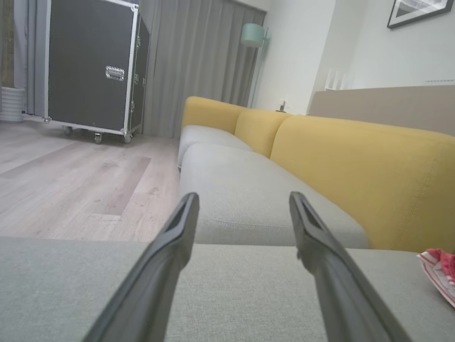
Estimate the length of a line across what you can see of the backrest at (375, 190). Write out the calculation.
Physical size ≈ 41.9 cm
Endpoints: (369, 239), (384, 125)
Size in pixels = √((384 - 369)² + (239 - 125)²) = 115 px
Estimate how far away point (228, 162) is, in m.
1.046
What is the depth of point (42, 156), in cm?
163.4
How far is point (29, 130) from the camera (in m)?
2.192
